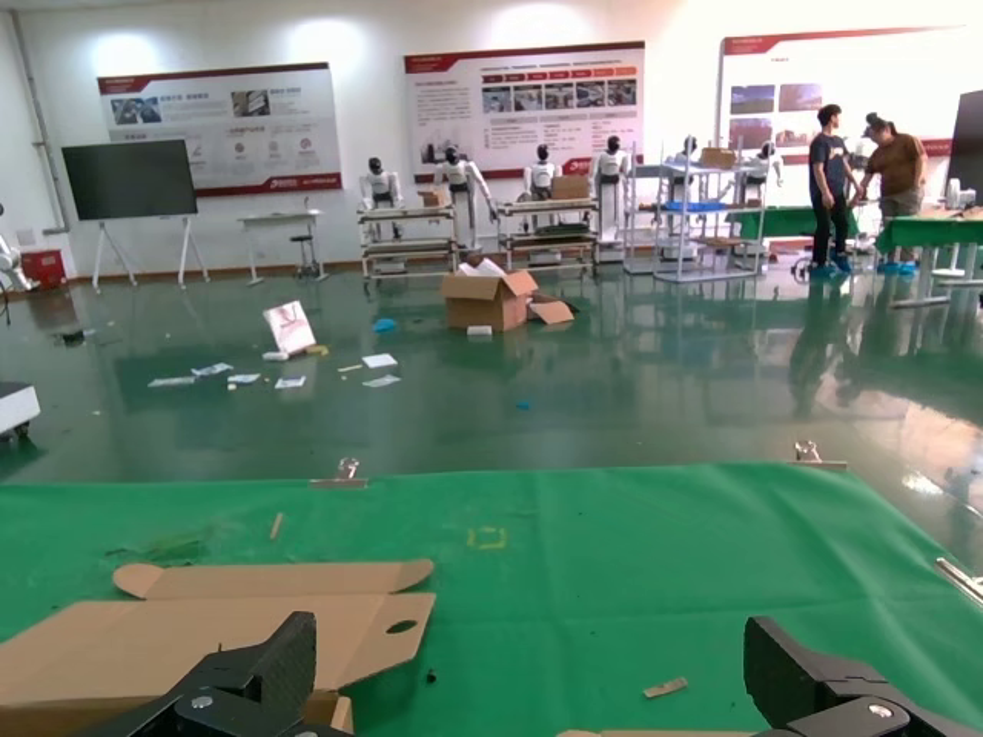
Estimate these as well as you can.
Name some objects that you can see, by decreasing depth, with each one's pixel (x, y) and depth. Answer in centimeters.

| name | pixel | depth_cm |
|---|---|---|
| white humanoid robot | [381, 188] | 682.3 |
| white humanoid robot | [463, 177] | 680.8 |
| white humanoid robot | [610, 168] | 674.2 |
| white humanoid robot | [538, 177] | 670.4 |
| wall poster board | [496, 106] | 660.2 |
| wall poster board | [251, 131] | 648.5 |
| wall poster board | [773, 88] | 631.3 |
| black display screen | [154, 178] | 626.4 |
| flattened cardboard box | [499, 303] | 430.3 |
| white paper sheet | [374, 361] | 416.9 |
| flattened cardboard box | [86, 664] | 43.1 |

